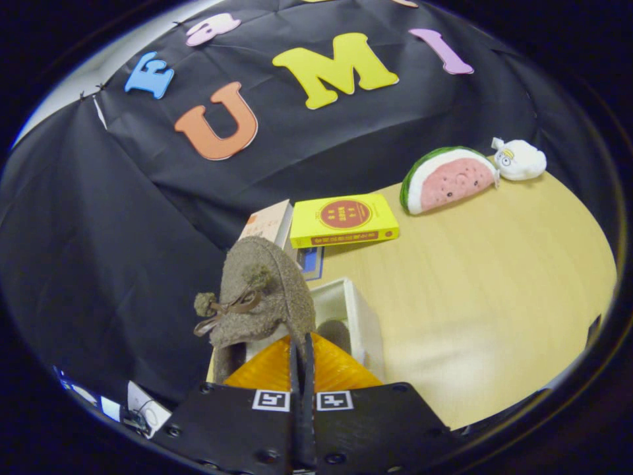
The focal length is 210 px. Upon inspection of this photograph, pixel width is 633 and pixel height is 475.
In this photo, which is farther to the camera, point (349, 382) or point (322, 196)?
point (322, 196)

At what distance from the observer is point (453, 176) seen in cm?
41.9

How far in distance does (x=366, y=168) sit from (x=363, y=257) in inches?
15.91

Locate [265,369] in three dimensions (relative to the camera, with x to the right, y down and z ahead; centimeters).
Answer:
(-2.7, 8.1, 9.0)

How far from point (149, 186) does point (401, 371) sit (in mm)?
1104

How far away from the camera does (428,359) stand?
0.260 meters

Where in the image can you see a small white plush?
(519, 160)

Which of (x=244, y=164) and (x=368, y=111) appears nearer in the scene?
(x=368, y=111)

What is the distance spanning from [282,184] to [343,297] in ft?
2.001

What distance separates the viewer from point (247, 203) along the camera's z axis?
82.2cm

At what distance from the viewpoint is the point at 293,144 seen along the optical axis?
66.4 cm

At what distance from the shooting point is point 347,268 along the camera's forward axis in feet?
1.645

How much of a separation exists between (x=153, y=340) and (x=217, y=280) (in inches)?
19.19

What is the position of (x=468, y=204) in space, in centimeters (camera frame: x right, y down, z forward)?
(41.3, -10.3, 46.0)

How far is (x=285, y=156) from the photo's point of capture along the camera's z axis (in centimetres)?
69.5

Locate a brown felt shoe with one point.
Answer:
[262, 297]

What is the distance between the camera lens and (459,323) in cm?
27.9

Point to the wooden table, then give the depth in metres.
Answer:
(475,277), 0.325 metres

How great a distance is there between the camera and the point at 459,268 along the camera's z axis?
36.0 centimetres
